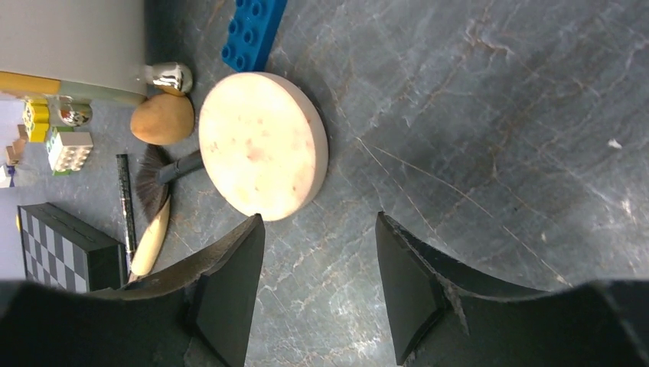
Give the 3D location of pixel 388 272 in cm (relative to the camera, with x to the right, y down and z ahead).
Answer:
(2.4, 3.2, 12.2)

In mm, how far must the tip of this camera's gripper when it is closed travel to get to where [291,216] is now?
65

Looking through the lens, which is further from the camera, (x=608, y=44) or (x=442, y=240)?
(x=442, y=240)

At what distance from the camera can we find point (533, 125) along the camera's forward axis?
0.127m

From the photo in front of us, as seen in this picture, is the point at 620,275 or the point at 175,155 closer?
the point at 620,275

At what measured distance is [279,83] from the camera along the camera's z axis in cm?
17.6

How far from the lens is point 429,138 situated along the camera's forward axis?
152 mm

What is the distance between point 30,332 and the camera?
0.114 ft

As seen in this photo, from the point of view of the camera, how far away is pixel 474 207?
143mm

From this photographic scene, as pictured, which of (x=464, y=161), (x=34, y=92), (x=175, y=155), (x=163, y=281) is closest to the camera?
(x=163, y=281)

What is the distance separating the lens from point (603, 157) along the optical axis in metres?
0.115

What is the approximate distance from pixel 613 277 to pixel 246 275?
130 mm

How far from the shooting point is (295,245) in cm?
21.2

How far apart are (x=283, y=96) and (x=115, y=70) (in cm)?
11.2

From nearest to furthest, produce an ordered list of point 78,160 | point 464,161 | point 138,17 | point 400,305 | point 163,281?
point 163,281 → point 400,305 → point 464,161 → point 138,17 → point 78,160

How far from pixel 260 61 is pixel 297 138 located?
64 millimetres

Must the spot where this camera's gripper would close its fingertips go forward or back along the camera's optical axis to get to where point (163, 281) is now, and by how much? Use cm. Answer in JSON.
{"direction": "back", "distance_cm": 7.5}

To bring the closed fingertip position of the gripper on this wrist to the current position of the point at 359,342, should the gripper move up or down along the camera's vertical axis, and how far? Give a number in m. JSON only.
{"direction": "down", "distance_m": 0.074}

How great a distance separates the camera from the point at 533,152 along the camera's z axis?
0.128m

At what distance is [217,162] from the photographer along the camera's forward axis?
21.3cm

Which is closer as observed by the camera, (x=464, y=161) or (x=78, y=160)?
(x=464, y=161)

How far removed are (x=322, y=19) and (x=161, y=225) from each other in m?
0.223

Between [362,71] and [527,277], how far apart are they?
121 mm

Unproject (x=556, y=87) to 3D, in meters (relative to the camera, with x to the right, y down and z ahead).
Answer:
(0.087, -0.036, 0.121)

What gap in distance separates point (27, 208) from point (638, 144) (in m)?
0.711

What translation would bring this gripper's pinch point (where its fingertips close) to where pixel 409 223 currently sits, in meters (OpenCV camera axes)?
(0.044, 0.002, 0.013)

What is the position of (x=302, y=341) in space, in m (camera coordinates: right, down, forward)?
(-0.013, 0.103, 0.217)
